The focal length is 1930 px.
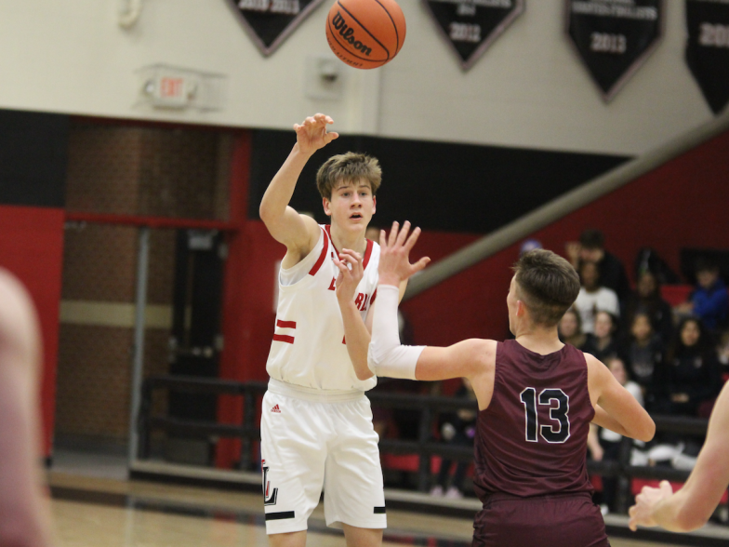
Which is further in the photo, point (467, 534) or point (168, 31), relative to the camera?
point (168, 31)

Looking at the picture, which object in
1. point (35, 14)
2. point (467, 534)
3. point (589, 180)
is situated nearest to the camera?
point (467, 534)

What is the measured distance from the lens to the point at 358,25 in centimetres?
935

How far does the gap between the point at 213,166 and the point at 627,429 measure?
13.9 metres

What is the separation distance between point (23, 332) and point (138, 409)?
15.7m

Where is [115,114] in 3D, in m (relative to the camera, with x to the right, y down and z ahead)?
(-2.31, -1.47, 17.98)

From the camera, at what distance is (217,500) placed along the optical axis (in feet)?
51.9

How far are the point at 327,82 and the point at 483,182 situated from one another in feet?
7.77

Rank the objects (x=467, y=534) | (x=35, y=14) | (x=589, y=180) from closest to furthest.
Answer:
(x=467, y=534), (x=35, y=14), (x=589, y=180)

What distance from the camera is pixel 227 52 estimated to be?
18.4 metres

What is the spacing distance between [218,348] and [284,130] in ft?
7.68

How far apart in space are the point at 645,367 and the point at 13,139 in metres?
6.27

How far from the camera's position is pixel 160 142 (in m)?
20.1

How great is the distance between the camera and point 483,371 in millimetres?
5431

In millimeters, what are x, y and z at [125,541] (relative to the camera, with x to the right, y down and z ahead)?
(-1522, 1705, 12291)

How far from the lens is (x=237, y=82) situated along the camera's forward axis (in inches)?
726

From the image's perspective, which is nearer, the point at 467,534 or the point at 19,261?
the point at 467,534

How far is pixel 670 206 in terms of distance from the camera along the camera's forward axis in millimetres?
20371

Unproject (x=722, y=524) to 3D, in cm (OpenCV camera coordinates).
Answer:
(262, 184, 1418)

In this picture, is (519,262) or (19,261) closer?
(519,262)

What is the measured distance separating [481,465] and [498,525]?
310 millimetres

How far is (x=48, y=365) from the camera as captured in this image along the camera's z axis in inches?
708

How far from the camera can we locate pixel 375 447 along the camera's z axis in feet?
24.6
